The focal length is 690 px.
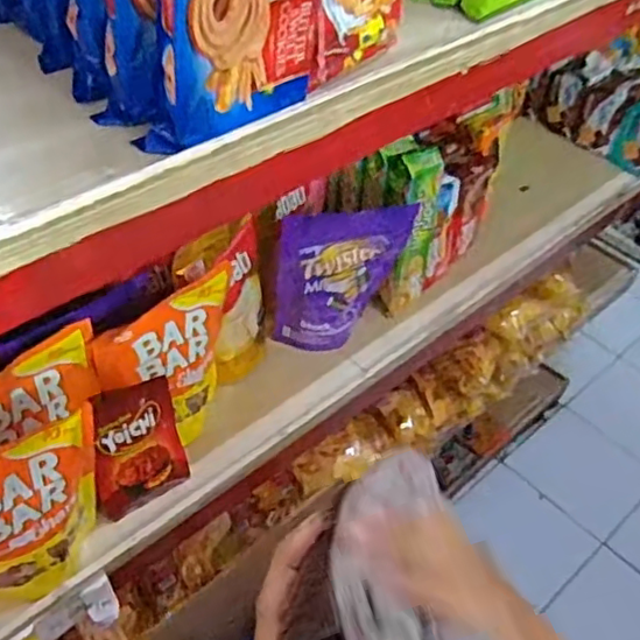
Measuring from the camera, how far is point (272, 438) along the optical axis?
77.4cm

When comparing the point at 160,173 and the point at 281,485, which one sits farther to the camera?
the point at 281,485

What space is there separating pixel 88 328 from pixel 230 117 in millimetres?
246

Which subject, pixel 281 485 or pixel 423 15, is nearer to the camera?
pixel 423 15

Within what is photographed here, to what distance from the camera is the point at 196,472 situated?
736 mm

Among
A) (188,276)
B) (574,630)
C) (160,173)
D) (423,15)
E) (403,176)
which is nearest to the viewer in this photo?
(160,173)

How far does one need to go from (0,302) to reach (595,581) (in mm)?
1659

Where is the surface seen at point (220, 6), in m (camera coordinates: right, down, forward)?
(-0.056, -0.170, 0.381)

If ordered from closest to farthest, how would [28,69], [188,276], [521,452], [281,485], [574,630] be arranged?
[28,69], [188,276], [281,485], [574,630], [521,452]

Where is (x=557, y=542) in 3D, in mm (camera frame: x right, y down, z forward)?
(601, 576, 1836)

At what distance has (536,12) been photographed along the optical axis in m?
0.631

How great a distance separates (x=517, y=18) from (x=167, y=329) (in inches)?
16.01

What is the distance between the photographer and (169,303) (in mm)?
625

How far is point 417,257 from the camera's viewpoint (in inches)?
35.86

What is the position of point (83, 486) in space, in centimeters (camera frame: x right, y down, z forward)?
(-21.3, 14.9, 59.2)

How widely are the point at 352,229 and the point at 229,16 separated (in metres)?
0.397

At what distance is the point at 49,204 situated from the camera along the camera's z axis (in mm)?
375

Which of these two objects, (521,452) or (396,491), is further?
(521,452)

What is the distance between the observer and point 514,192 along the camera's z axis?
117.8 centimetres

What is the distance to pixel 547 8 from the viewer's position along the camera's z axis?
0.637 m

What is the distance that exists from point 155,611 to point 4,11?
28.17 inches

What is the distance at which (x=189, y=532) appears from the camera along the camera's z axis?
92.0 centimetres

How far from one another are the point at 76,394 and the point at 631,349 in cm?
202.6
